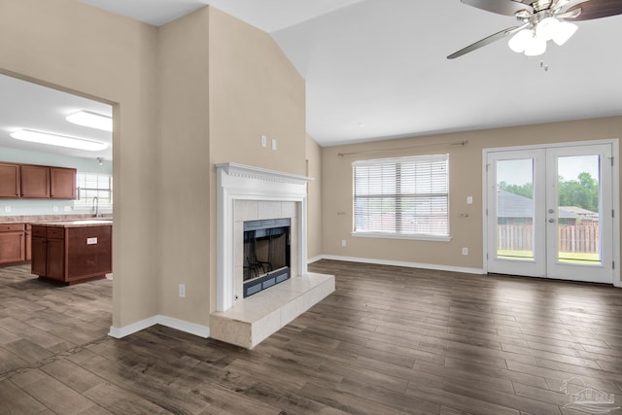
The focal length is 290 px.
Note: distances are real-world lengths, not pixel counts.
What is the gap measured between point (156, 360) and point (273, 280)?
147 cm

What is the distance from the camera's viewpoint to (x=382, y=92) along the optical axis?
404 centimetres

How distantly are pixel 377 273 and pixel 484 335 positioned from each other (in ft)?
7.75

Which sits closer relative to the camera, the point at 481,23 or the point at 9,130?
the point at 481,23

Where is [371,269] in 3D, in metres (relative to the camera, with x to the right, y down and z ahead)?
(1.09, 1.12, 5.20)

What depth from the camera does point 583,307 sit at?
331cm

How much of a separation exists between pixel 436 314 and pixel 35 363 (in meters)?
3.52

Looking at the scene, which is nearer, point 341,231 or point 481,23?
point 481,23

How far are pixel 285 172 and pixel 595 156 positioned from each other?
4640mm

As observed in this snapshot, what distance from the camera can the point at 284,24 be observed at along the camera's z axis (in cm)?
311

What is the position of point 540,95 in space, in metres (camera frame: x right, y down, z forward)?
(3.03, -1.47, 3.81)

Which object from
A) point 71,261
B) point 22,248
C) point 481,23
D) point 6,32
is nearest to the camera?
point 6,32

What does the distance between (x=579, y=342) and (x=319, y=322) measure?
2.25 meters

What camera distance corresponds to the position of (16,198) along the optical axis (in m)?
5.51

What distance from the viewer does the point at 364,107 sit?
4.45 metres

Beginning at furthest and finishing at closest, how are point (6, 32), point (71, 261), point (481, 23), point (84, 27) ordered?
point (71, 261) > point (481, 23) > point (84, 27) > point (6, 32)

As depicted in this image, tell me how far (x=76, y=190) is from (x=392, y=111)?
6911mm

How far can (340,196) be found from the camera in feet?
20.1

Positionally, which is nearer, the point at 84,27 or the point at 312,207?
the point at 84,27

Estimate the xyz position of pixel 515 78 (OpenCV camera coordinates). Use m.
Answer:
(2.49, -1.57, 3.51)

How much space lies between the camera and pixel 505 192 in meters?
4.80

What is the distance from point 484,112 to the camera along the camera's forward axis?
4.35 m

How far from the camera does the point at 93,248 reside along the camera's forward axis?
4355mm
